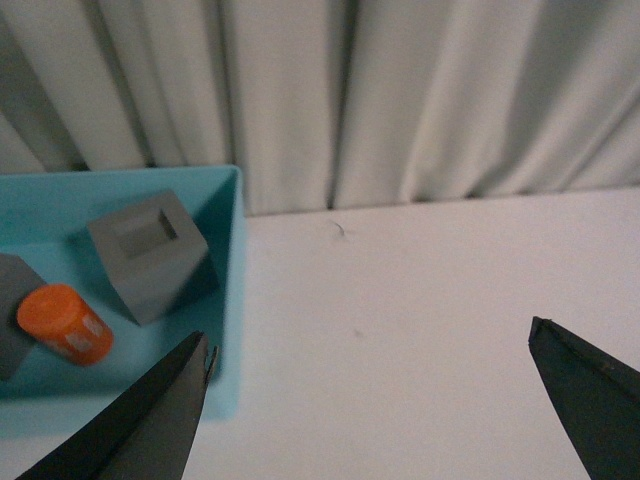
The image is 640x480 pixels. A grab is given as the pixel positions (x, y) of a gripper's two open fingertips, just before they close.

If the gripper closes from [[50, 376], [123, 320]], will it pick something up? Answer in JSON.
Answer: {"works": false, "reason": "slips"}

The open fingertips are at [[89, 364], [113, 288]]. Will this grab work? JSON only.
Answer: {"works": false, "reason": "slips"}

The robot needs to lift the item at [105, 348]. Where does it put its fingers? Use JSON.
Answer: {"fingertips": [[27, 352], [98, 297]]}

